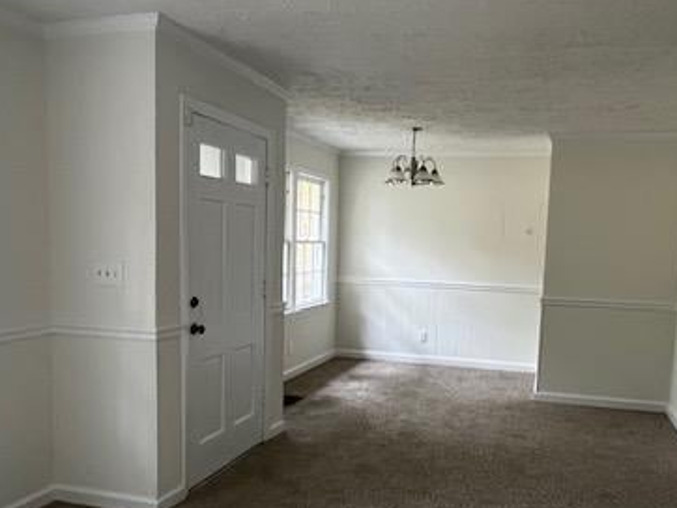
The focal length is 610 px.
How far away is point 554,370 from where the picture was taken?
5.27 metres

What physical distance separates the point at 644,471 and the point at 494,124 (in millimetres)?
2918

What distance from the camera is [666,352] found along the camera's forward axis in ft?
16.1

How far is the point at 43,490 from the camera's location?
10.6 feet

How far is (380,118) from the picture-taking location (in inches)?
202

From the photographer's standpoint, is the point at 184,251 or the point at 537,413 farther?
the point at 537,413

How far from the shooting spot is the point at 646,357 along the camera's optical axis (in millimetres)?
4978

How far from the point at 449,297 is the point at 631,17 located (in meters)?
4.40

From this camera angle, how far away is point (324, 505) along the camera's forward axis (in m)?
3.18

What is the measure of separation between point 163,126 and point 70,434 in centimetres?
165

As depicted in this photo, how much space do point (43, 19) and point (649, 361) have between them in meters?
4.88

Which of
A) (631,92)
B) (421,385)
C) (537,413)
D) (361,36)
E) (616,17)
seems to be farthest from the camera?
(421,385)

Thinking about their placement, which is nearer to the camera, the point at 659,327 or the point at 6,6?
the point at 6,6

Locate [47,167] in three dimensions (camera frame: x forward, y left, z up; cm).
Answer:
(325, 142, 41)

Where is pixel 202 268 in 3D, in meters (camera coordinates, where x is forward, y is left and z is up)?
(3.45, 0.73, -0.09)

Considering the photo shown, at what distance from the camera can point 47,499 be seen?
10.6ft

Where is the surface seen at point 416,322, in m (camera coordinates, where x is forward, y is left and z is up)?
(6.91, -0.91, -0.80)

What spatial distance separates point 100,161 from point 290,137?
3.07 metres

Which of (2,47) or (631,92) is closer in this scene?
(2,47)

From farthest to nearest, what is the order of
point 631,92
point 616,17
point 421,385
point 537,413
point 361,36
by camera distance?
point 421,385 > point 537,413 > point 631,92 > point 361,36 > point 616,17

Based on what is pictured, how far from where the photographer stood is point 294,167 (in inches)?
243

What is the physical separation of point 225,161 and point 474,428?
8.69ft

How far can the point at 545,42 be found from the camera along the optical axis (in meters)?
3.00
